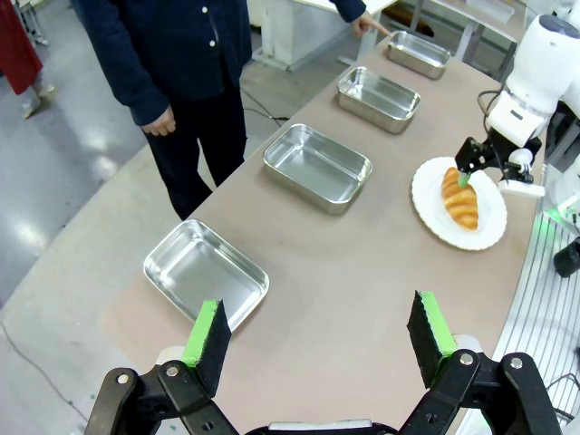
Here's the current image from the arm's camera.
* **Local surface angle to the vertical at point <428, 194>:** 86 deg
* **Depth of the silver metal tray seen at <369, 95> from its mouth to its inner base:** 0.05 metres
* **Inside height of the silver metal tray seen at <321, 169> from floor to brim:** 0.04 metres
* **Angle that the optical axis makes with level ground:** 60 deg
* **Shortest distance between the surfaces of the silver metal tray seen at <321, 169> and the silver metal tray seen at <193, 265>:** 0.15 metres
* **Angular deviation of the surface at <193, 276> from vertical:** 83 deg
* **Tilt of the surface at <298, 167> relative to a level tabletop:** 5 deg
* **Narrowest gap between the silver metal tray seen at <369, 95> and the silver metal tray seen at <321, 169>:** 0.13 metres
